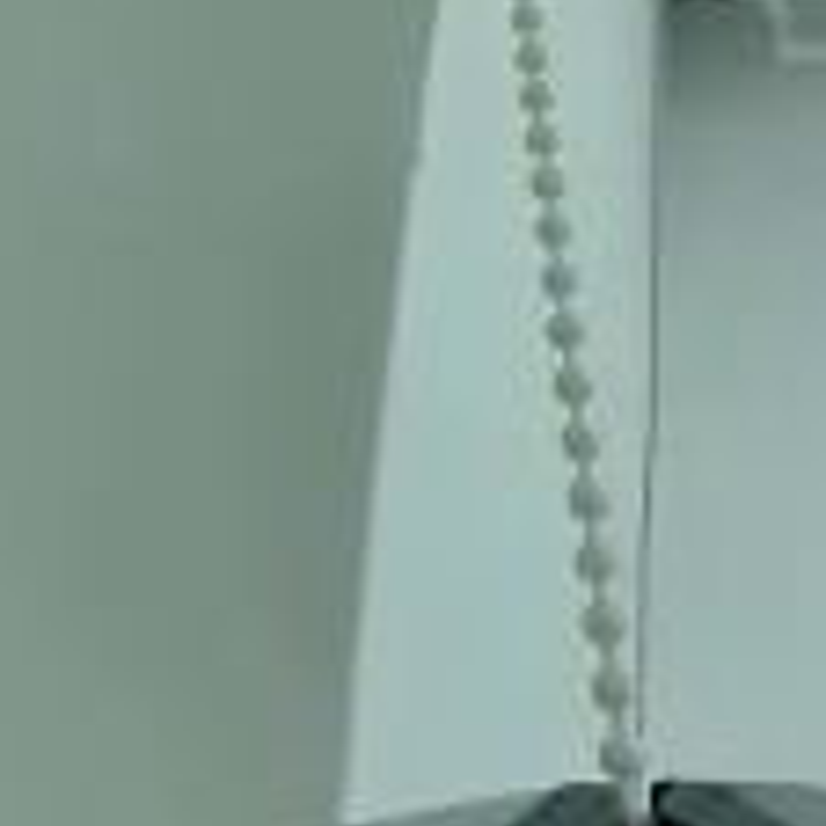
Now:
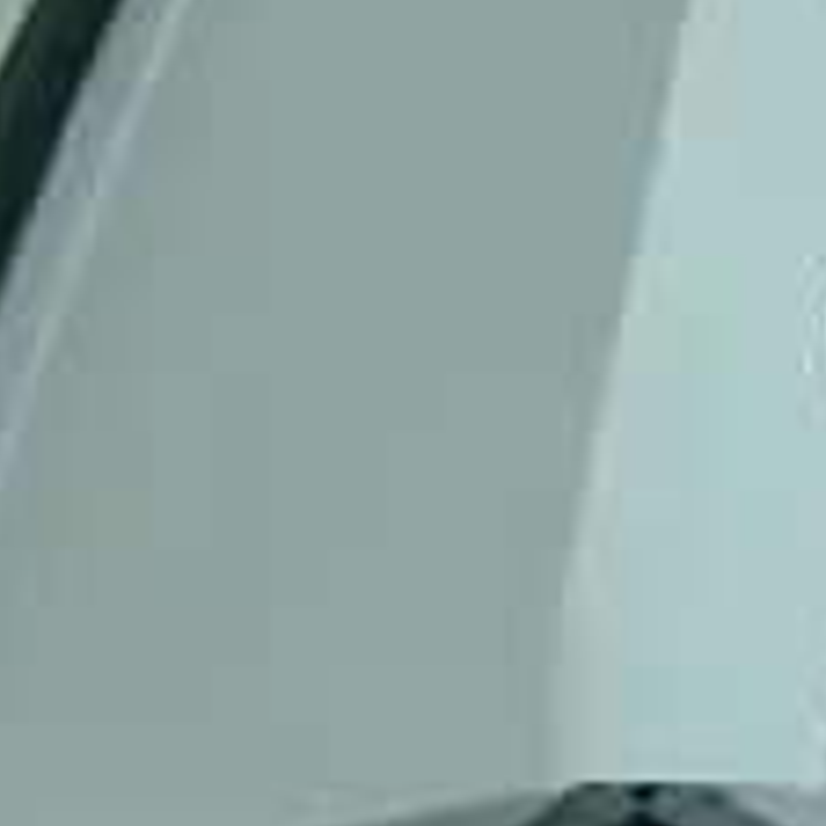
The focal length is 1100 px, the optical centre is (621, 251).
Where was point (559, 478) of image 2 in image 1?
[264, 550]
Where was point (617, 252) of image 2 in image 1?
[319, 253]
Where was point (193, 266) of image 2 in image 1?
out of view
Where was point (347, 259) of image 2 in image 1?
out of view
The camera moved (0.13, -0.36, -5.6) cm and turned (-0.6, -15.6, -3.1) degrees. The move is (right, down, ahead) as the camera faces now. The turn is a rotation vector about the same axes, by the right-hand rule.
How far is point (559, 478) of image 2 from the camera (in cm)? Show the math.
Same point in image 1: (264, 550)
Lens distortion: too large to triangulate
Estimated depth ≈ 26.6 cm
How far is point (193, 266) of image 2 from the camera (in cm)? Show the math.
Same point in image 1: out of view, so can't triangulate
Estimated depth ≈ 32.9 cm
